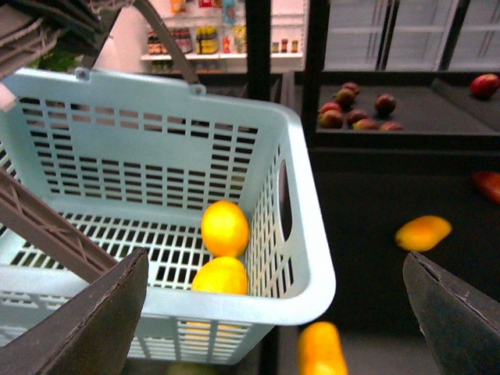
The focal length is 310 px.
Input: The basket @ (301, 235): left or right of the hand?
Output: Looks like right.
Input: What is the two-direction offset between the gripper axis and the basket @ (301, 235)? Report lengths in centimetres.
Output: It's 3.1cm to the right and 8.1cm down in the gripper's frame.
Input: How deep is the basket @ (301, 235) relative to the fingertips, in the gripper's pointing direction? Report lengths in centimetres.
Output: About 11.6cm along the axis.
